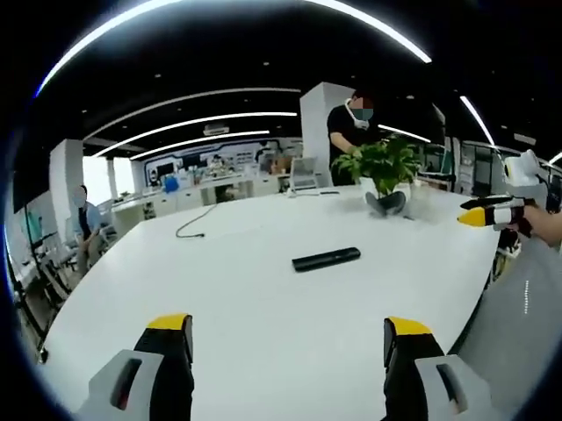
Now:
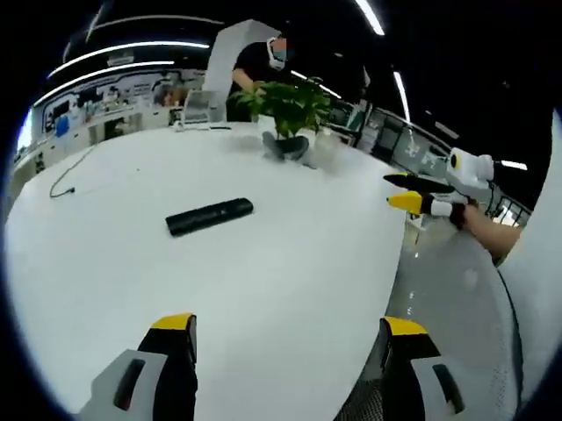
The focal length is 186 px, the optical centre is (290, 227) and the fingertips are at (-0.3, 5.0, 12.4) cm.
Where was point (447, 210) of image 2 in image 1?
[507, 215]
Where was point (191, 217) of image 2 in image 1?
[312, 260]
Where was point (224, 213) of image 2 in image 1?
[338, 257]
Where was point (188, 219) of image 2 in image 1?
[309, 261]
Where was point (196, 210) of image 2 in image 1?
[316, 255]
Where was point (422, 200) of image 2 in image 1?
[485, 212]
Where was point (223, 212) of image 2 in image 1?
[337, 257]
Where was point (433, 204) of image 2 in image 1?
[495, 214]
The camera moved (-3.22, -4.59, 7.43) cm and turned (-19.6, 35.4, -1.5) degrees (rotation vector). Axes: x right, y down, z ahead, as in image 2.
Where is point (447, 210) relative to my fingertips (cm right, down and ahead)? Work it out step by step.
In image 1: (507, 215)
Lens distortion: too large to triangulate
Depth ≈ 19.5 cm
Right of the camera ≈ 22.5 cm
Down from the camera ≈ -2.5 cm
From the fingertips = (right, down, depth) - fingertips = (22.5, -2.5, 19.5) - (-0.3, 5.0, 12.4) = (22.8, -7.5, 7.1) cm
Is that point where the fingertips would close? no
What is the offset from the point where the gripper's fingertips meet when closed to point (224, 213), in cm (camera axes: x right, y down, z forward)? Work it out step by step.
In image 1: (338, 257)
Lens distortion: too large to triangulate
Depth ≈ 28.5 cm
Right of the camera ≈ -10.6 cm
Down from the camera ≈ -2.3 cm
From the fingertips = (right, down, depth) - fingertips = (-10.6, -2.3, 28.5) - (-0.3, 5.0, 12.4) = (-10.3, -7.3, 16.1) cm
Is that point where the fingertips would close? no
